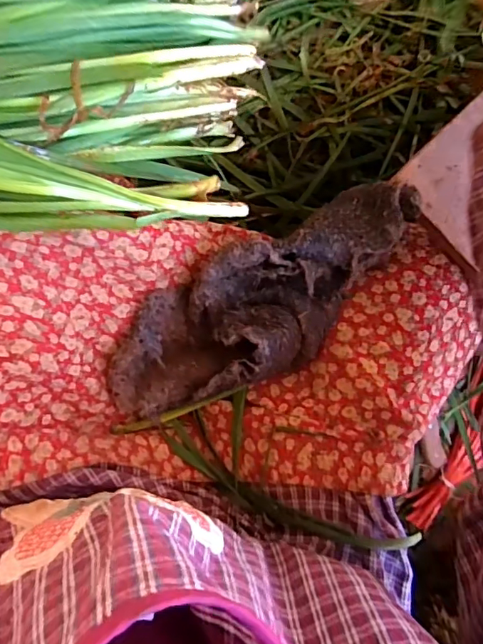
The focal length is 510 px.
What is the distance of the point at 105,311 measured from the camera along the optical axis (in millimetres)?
382

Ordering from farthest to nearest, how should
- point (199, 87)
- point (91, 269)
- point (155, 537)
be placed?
point (91, 269)
point (199, 87)
point (155, 537)

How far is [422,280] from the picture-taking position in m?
0.396

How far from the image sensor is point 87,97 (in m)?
0.236

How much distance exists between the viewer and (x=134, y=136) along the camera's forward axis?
0.932ft

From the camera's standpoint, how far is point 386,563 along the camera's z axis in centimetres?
39.6

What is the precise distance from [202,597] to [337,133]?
0.616 meters

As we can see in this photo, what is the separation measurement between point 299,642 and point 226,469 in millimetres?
184

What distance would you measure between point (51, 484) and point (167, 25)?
292 mm

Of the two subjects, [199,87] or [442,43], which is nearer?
[199,87]

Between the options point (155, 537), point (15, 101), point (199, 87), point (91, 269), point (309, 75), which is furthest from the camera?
point (309, 75)

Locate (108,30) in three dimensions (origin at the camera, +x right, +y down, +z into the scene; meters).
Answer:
(-0.065, -0.144, 0.249)

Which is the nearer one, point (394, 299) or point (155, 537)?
point (155, 537)

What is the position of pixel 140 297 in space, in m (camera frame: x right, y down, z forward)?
(-0.078, -0.020, 0.403)

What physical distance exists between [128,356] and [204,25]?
0.222 meters

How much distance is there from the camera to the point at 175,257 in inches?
15.75

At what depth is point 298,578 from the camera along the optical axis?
0.862 feet

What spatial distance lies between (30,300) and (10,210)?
0.104m

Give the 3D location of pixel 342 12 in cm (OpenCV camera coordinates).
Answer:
(13.1, -40.3, 64.2)

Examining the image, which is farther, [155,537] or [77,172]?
[77,172]

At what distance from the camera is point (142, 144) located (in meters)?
0.284

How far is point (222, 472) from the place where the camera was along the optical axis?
0.403m

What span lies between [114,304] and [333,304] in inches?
6.67
